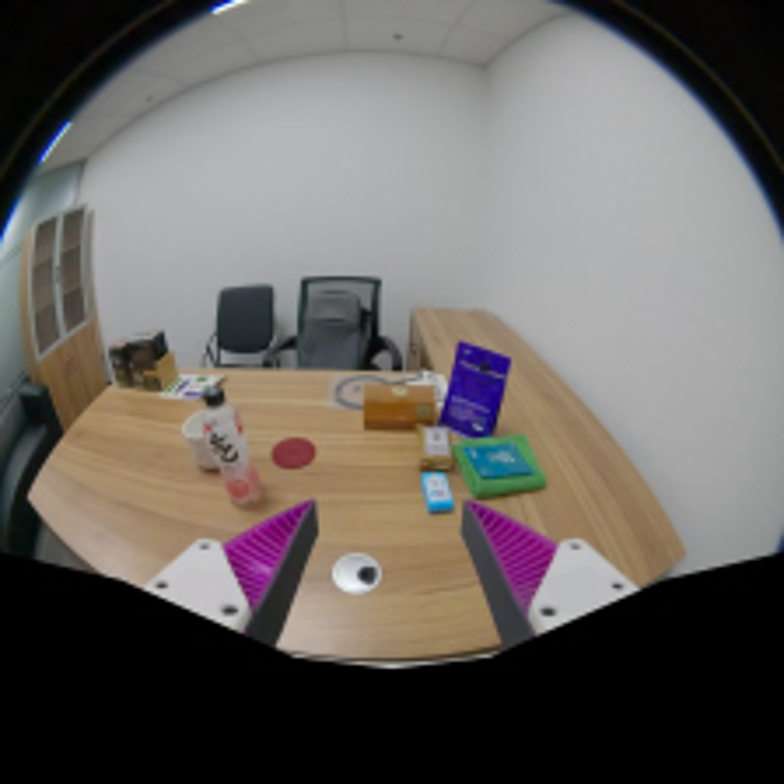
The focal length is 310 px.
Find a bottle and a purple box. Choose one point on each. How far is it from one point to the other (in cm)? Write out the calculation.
Bottle: at (225, 446), depth: about 37.5 cm
Purple box: at (481, 386), depth: about 61.0 cm
Gap in the image plane: about 42.1 cm
Depth gap = 61.0 - 37.5 = 23.5 cm
Total distance = sqrt(gap in the image plane^2 + depth gap^2) = sqrt(42.1^2 + 23.5^2) = 48.2 cm
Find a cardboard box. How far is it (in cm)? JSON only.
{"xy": [397, 407], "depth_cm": 63.0}
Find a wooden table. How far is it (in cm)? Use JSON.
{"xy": [397, 540], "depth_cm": 41.9}
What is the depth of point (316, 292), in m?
1.499
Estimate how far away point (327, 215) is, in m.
1.580
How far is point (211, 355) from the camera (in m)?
1.601
